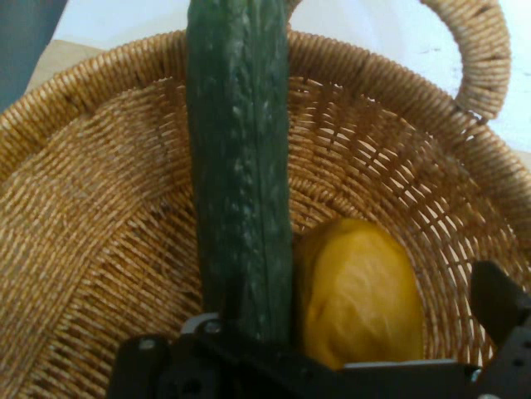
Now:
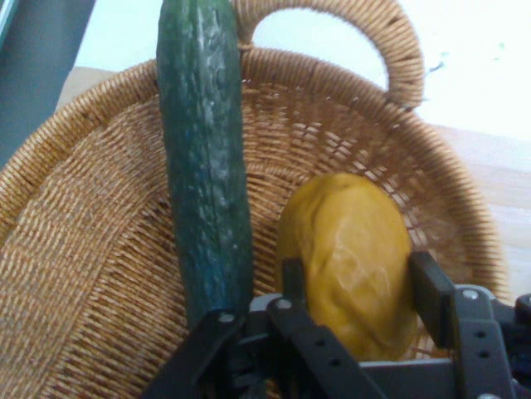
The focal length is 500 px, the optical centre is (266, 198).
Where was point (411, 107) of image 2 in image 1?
[485, 119]
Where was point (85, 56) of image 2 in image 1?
[65, 28]
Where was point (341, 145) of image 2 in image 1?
[377, 158]
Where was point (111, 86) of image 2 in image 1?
[105, 64]
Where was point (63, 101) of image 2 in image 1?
[38, 79]
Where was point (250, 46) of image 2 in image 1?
[287, 28]
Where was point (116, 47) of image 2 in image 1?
[106, 20]
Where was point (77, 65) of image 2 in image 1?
[57, 38]
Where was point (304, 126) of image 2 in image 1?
[333, 132]
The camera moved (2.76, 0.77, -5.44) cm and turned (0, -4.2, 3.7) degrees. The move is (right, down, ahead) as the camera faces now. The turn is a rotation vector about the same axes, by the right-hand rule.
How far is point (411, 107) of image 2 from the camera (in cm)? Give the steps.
Match in image 1: (485, 119)
Lens distortion: small
Corrected for the turn = (485, 119) rotated by (0, 4.2, -3.7) degrees = (524, 101)
Shift in x = 524 − 411 = 113 px
Pixels from centre = 524 − 266 = 258 px
Depth = (focal length × move right − pixels from centre × move ahead) ÷ shift = (500 × 2.76 − 258 × (-5.44)) ÷ 113 = (1380 − (-1403.52)) ÷ 113 = 2783.52 ÷ 113 = 24.6 cm
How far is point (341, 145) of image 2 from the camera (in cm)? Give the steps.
Match in image 1: (377, 158)
Lens distortion: small
Corrected for the turn = (377, 158) rotated by (0, 4.2, -3.7) degrees = (413, 149)
Shift in x = 413 − 341 = 72 px
Pixels from centre = 413 − 266 = 147 px
Depth = (focal length × move right − pixels from centre × move ahead) ÷ shift = (500 × 2.76 − 147 × (-5.44)) ÷ 72 = (1380 − (-799.68)) ÷ 72 = 2179.68 ÷ 72 = 30.3 cm
